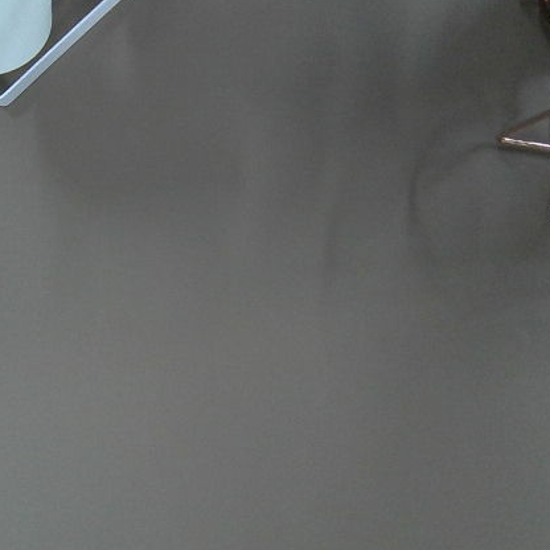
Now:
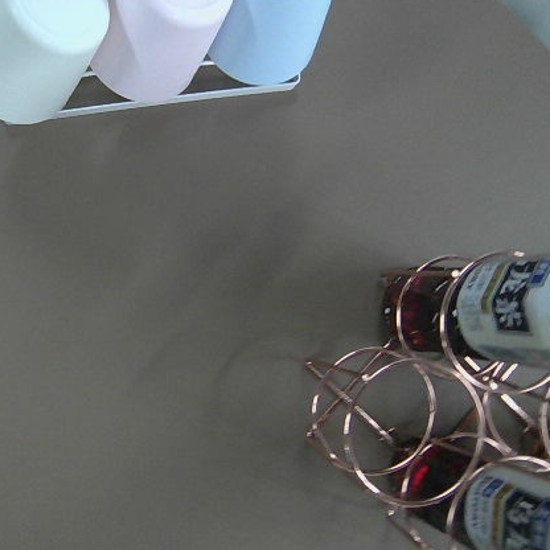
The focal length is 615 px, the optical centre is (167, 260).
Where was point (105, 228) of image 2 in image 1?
[144, 163]
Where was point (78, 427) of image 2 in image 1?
[184, 396]
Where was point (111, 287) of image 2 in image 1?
[172, 228]
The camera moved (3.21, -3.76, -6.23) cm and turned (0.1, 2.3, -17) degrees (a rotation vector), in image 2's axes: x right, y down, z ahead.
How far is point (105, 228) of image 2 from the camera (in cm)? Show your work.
Match in image 1: (144, 163)
Lens distortion: small
Without the rotation = (144, 163) rotated by (-0.1, -2.3, 17) degrees = (149, 158)
Parallax in y = 158 − 228 = -70 px
Pixels from centre = 158 − 260 = -102 px
Depth = (focal length × move down − pixels from centre × move ahead) ÷ parallax = (615 × (-3.76) − (-102) × (-6.23)) ÷ (-70) = (-2312.4 − 635.46) ÷ (-70) = -2947.86 ÷ (-70) = 42.1 cm
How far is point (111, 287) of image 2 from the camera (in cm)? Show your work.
Match in image 1: (172, 228)
Lens distortion: small
Without the rotation = (172, 228) rotated by (-0.1, -2.3, 17) degrees = (157, 228)
Parallax in y = 228 − 287 = -59 px
Pixels from centre = 228 − 260 = -32 px
Depth = (focal length × move down − pixels from centre × move ahead) ÷ parallax = (615 × (-3.76) − (-32) × (-6.23)) ÷ (-59) = (-2312.4 − 199.36) ÷ (-59) = -2511.76 ÷ (-59) = 42.6 cm
